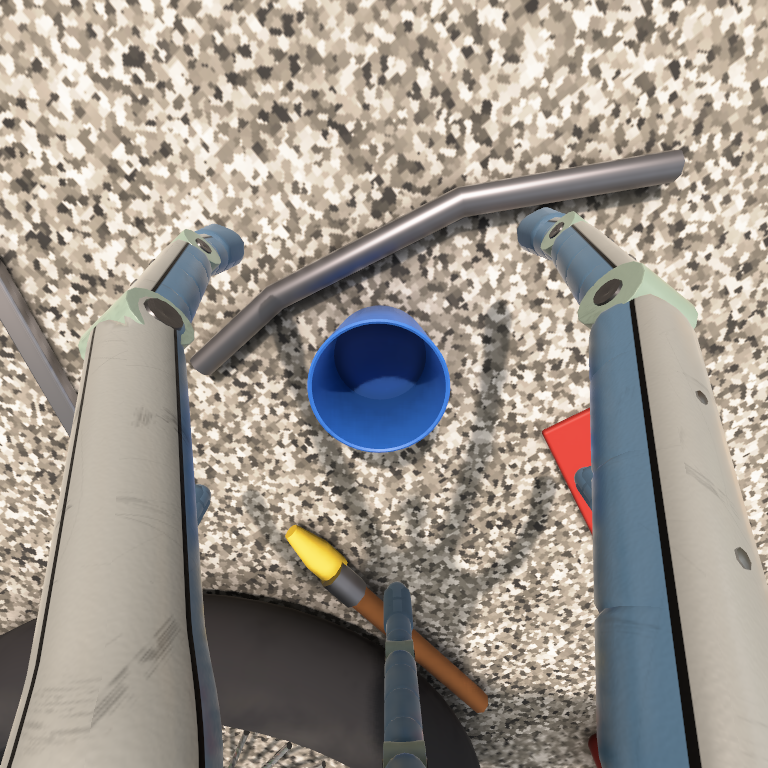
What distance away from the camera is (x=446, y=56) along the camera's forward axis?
0.546 feet

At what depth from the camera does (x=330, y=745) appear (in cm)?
22.8

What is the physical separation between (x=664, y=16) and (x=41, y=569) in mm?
483

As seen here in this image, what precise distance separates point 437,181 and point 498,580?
0.265m

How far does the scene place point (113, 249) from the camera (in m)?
0.194

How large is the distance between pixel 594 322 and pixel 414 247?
14.1 cm

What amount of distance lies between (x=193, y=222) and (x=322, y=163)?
72mm

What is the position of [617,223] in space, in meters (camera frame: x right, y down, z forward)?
(0.119, -0.082, 0.190)

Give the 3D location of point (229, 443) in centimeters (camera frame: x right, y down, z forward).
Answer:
(-9.7, 3.7, 23.3)

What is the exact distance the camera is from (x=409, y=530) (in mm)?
256

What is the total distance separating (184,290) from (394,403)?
0.448ft

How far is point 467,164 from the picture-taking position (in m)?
0.181

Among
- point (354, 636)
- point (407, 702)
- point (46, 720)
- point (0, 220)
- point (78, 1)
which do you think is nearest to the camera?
point (46, 720)

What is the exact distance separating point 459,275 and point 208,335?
143 millimetres

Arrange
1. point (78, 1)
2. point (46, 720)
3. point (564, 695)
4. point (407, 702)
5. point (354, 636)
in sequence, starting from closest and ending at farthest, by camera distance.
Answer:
point (46, 720) < point (407, 702) < point (78, 1) < point (354, 636) < point (564, 695)

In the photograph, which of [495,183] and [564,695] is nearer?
[495,183]

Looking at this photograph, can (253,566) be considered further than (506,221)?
Yes

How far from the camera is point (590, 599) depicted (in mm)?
278

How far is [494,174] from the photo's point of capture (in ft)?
0.598

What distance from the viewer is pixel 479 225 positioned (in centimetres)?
19.0

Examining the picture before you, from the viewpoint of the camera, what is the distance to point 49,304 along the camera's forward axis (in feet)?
0.669

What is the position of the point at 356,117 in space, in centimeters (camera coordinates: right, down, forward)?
(-1.3, -12.5, 17.4)

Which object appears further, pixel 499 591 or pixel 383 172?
pixel 499 591
